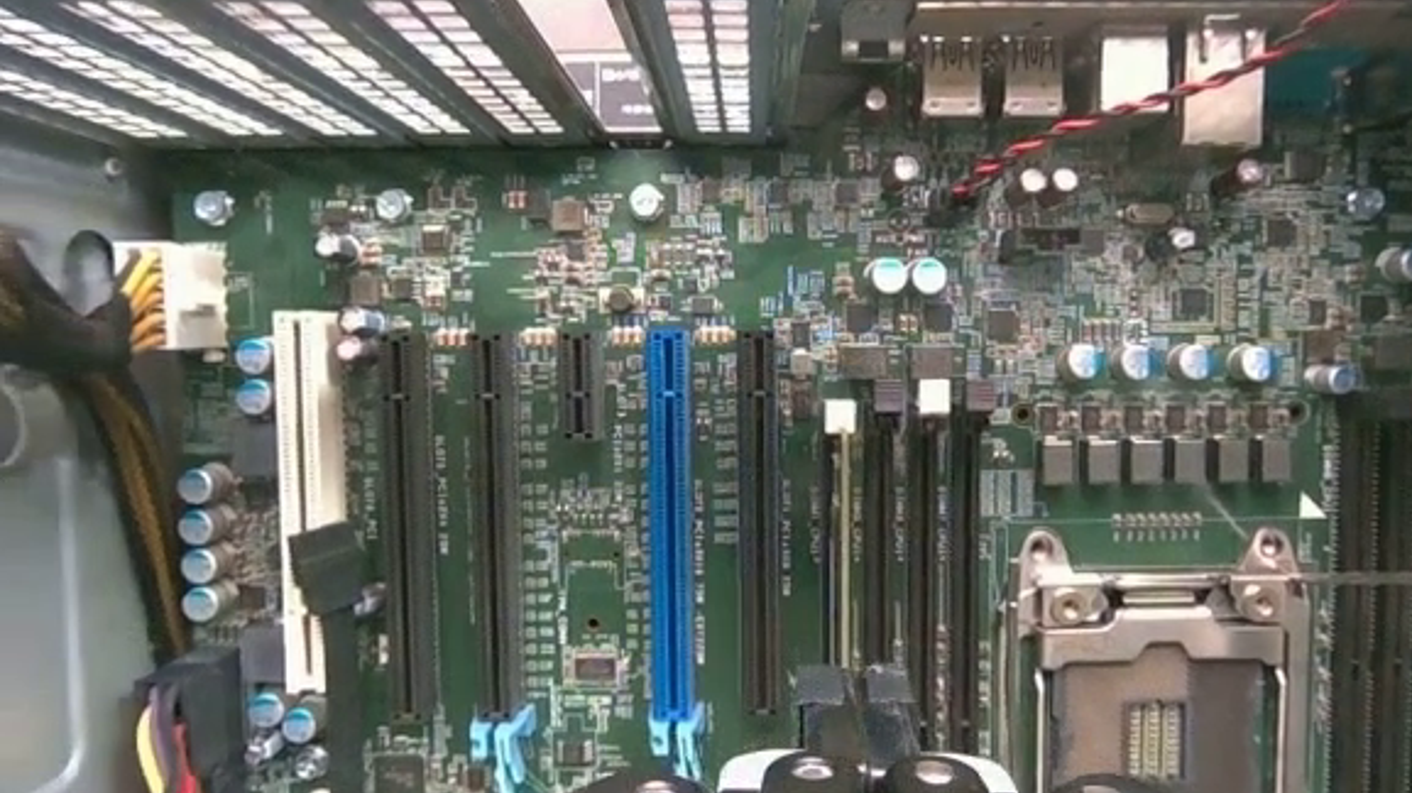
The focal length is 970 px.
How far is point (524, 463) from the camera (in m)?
0.23
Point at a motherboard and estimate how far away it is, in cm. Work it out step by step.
Pixel: (671, 431)
Endpoints: (182, 534), (1340, 462)
Size in the image = √((1340 - 182)² + (534 - 462)²) = 1160 px
Real size ≈ 27.5 cm
Distance = focal length · real size / size in the image = 970 · 27.5 / 1160 = 23.0 cm
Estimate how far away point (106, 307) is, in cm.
18.3
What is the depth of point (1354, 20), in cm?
20.0
